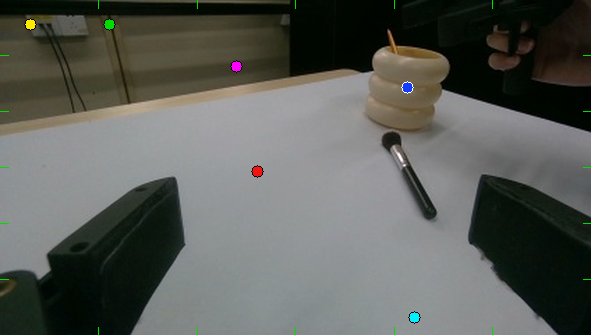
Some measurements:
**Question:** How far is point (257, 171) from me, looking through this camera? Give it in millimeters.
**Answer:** Around 315 millimetres.

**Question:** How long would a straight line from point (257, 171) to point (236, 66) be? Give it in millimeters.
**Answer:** Around 1523 millimetres.

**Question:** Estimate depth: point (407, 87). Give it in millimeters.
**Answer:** Around 398 millimetres.

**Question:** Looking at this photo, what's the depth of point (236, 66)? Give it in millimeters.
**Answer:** Around 1696 millimetres.

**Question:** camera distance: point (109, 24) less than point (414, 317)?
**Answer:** Nope.

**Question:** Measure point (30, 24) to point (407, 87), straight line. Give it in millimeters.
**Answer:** Around 1339 millimetres.

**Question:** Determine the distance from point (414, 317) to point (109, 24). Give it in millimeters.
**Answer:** Around 1504 millimetres.

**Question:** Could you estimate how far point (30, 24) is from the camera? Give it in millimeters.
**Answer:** Around 1066 millimetres.

